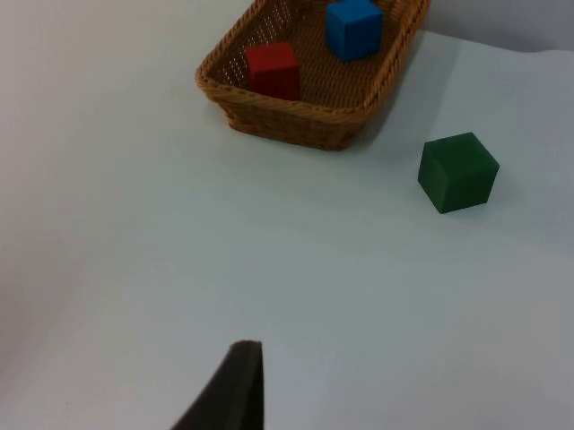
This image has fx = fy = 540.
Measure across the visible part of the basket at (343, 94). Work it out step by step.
Physical size ≈ 20.3 cm
Edge pixels: (195, 75), (396, 75)
Size in the image = 396 − 195 = 201 px
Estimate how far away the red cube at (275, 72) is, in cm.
57.3
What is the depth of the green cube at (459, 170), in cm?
50.0
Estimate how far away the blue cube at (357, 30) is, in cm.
63.8
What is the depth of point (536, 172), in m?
0.547
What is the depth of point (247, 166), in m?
0.566
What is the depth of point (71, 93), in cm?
65.8
